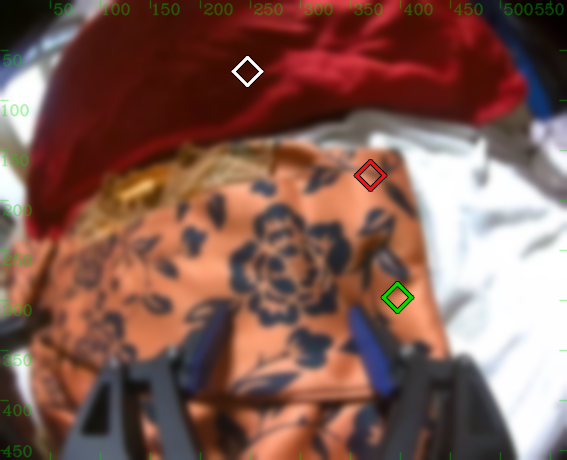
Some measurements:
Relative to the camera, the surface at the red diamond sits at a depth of one hundred thirty-four millimetres.
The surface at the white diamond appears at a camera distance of one hundred ninety-nine millimetres.
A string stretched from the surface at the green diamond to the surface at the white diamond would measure two hundred eighty-four millimetres.
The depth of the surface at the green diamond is one hundred millimetres.
